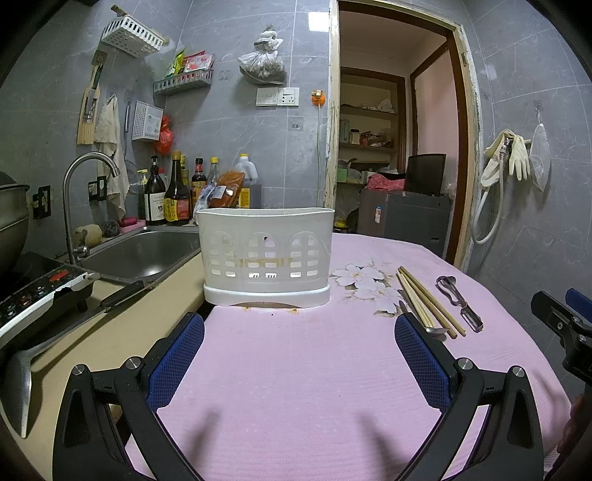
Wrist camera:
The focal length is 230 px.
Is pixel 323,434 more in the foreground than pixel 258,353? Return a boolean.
true
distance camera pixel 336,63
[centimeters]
71.2
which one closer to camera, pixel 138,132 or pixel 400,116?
pixel 138,132
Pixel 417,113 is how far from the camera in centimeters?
159.7
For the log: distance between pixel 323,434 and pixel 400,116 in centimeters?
239.6
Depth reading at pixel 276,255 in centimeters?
28.5
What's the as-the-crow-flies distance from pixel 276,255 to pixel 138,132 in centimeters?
80.6
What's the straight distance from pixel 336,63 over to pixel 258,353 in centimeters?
104.4
